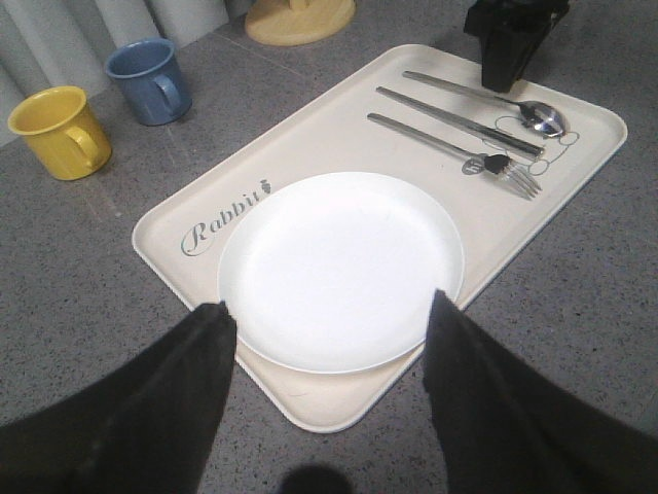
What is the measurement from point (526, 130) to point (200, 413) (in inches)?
17.25

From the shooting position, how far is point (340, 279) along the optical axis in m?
0.38

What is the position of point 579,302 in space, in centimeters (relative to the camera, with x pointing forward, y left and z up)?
(34.7, -17.0, -5.3)

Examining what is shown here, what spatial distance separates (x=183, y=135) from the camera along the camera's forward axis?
1.785 feet

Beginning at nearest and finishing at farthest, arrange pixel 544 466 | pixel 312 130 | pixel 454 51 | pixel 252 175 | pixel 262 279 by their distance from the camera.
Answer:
pixel 544 466 < pixel 262 279 < pixel 252 175 < pixel 312 130 < pixel 454 51

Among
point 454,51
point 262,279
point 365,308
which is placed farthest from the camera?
point 454,51

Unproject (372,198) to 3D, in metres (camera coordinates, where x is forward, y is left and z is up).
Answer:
(0.428, -0.036, 0.022)

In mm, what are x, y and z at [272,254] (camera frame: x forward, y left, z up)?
(407, 46, -25)

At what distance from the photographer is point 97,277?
427mm

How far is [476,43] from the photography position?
0.58 meters

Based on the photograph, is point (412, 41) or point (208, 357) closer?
point (208, 357)

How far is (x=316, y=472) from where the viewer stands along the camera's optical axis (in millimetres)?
300

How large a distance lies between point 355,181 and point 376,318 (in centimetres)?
12.9

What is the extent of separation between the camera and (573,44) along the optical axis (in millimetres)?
546

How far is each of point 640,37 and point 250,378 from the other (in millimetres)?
523

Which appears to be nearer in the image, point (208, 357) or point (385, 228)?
point (208, 357)

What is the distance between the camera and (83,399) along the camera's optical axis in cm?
7.7

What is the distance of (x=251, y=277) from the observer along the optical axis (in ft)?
1.29

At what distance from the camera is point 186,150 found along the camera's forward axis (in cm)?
52.5

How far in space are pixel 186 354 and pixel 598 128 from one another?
46.0cm

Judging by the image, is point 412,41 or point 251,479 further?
point 412,41

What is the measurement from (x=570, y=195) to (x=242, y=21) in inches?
19.85

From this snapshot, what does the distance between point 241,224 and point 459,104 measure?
0.25m
